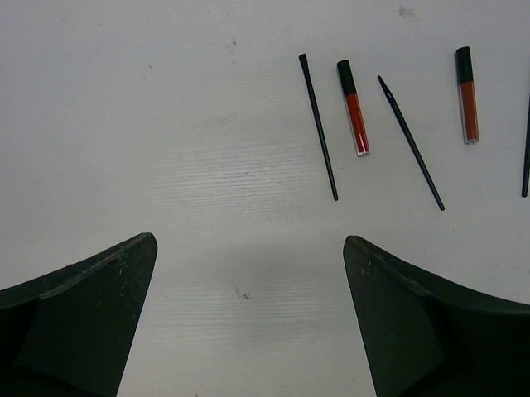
If this photo were placed immediately to the right of another photo, would the thin black stick at (x=392, y=102) be closer to the join than to this photo's outer edge?
a) no b) yes
a
Shifting the gripper to the camera's right: is that moving closer to the black cap at (x=344, y=72)?
a) no b) yes
b
